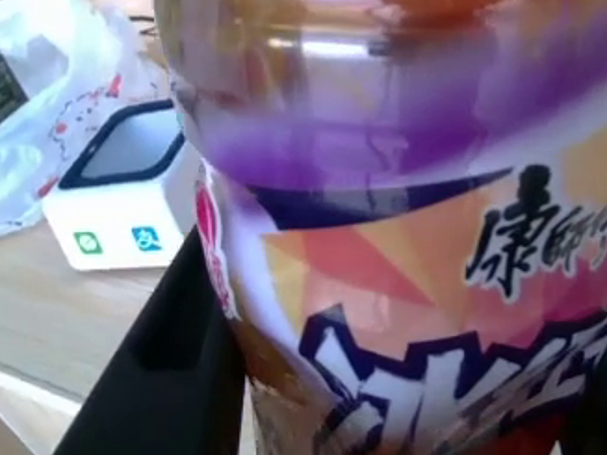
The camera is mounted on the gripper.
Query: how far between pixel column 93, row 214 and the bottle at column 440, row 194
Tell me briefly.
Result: Estimated: 34.8 cm.
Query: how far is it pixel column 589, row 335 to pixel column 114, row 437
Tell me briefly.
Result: They're about 5.9 cm apart.
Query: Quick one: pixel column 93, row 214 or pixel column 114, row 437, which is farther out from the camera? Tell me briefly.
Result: Pixel column 93, row 214, it's more distant.
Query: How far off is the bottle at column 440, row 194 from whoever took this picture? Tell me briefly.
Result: Maybe 6.2 cm.
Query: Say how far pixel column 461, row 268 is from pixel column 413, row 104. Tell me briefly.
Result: It's about 1.9 cm.
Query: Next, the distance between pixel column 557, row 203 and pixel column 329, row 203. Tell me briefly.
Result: My estimate is 2.5 cm.
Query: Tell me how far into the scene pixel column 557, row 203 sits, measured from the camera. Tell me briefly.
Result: That's 6.4 cm.
